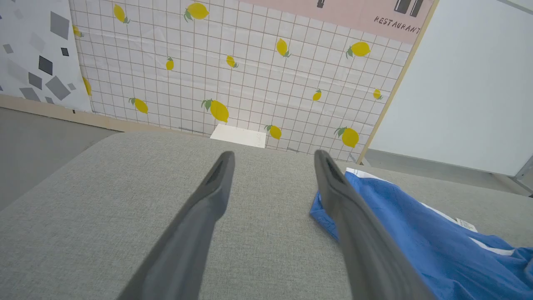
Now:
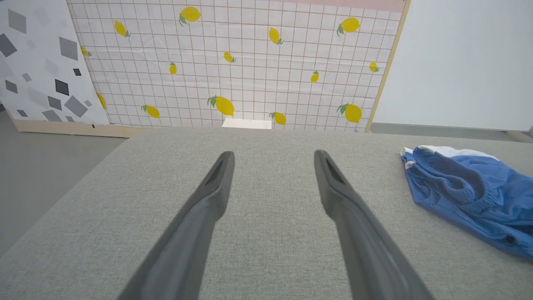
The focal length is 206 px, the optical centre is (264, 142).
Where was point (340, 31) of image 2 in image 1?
[350, 53]
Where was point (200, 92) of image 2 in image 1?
[195, 93]
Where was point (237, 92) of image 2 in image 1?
[235, 99]
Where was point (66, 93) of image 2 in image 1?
[50, 72]
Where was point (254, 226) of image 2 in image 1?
[240, 284]
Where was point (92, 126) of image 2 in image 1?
[73, 111]
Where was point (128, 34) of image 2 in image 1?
[127, 20]
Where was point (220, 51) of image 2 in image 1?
[222, 54]
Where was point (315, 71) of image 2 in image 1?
[318, 90]
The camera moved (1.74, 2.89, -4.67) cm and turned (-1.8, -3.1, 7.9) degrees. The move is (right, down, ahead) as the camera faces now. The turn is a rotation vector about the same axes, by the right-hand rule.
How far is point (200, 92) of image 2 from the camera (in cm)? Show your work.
Same point in image 1: (195, 93)
Lens distortion: small
Without the rotation = (195, 93) rotated by (1.8, 3.1, -7.9) degrees = (200, 96)
Parallax in y = 96 - 92 = 4 px, too small to triangulate
Depth by eye ≈ 91.6 cm
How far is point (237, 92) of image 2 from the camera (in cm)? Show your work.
Same point in image 1: (235, 99)
Lens distortion: small
Without the rotation = (235, 99) rotated by (1.8, 3.1, -7.9) degrees = (240, 96)
Parallax in y = 96 - 92 = 4 px, too small to triangulate
Depth by eye ≈ 91.0 cm
